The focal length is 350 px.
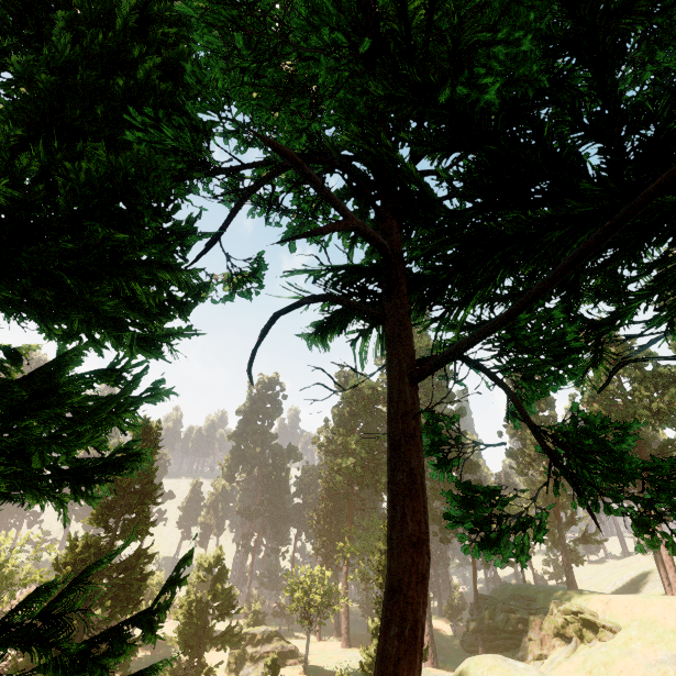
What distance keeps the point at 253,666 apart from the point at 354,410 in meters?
34.9

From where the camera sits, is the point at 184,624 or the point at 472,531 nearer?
the point at 472,531

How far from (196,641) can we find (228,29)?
46.6 m

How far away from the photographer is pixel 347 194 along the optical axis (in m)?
8.64

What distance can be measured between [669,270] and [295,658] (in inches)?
2171

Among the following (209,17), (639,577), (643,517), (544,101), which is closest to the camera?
(209,17)

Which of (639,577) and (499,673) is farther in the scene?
(639,577)

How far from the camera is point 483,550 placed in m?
5.84

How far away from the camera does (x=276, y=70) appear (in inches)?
219

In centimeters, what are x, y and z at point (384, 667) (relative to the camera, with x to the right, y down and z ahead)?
(54, 387, 409)

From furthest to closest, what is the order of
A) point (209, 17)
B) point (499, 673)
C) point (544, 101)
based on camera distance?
point (499, 673), point (544, 101), point (209, 17)

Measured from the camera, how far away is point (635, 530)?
507 centimetres

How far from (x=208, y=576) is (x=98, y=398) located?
66603 mm

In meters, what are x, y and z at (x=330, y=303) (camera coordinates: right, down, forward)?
(-0.17, -0.72, 7.51)

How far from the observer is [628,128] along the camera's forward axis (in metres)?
4.67

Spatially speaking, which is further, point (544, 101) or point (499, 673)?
point (499, 673)

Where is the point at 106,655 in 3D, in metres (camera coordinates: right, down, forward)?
(-2.19, 3.00, 3.27)

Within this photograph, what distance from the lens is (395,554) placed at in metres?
4.66

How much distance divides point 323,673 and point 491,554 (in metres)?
47.3

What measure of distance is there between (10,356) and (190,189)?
15.1ft

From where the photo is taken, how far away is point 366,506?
60341 millimetres

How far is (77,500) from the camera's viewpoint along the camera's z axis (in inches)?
184

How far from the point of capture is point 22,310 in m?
4.31
